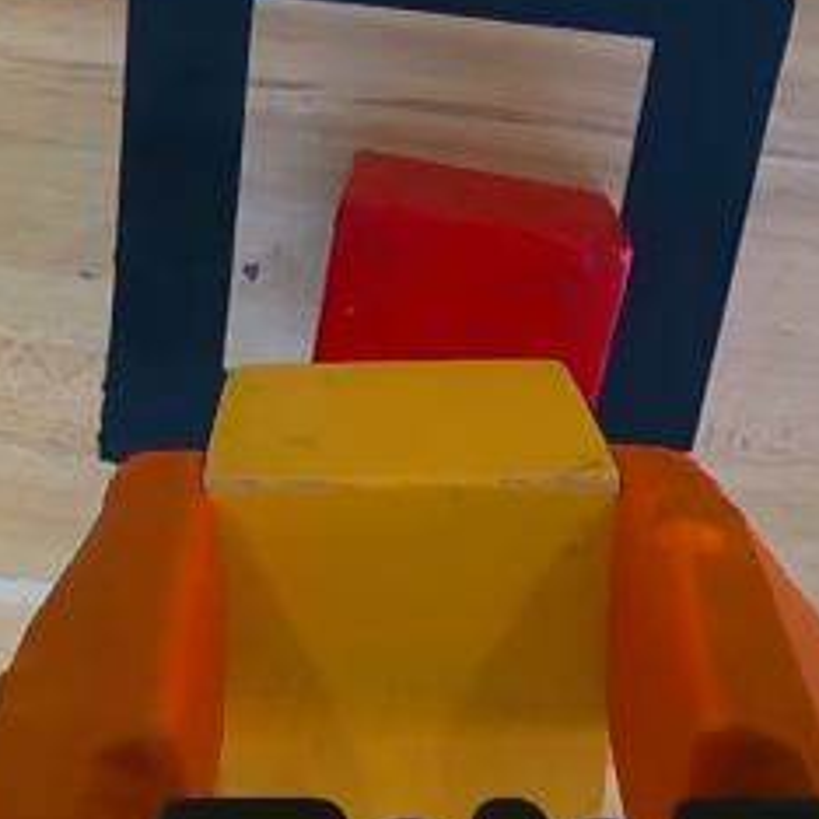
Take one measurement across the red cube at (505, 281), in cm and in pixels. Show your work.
Actual size ≈ 4.1 cm
Edge pixels: (329, 252), (626, 302)
Apparent size = √((626 - 329)² + (302 - 252)²) = 301 px
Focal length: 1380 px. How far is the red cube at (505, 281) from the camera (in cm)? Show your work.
Distance from the camera = focal length × actual size / apparent size = 1380 × 4.1 / 301 = 18.8 cm
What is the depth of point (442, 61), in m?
0.215
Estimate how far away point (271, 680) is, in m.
0.143
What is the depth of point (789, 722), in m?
0.102
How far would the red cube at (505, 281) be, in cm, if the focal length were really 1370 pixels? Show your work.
Distance from the camera = focal length × actual size / apparent size = 1370 × 4.1 / 301 = 18.7 cm
